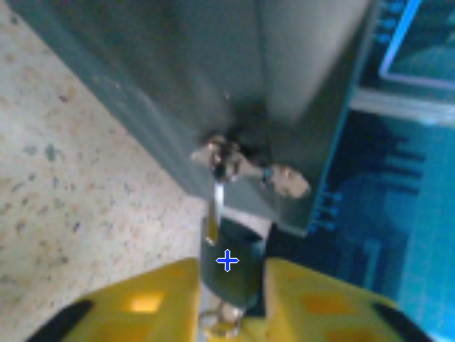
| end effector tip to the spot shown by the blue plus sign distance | 0.4 centimetres. |
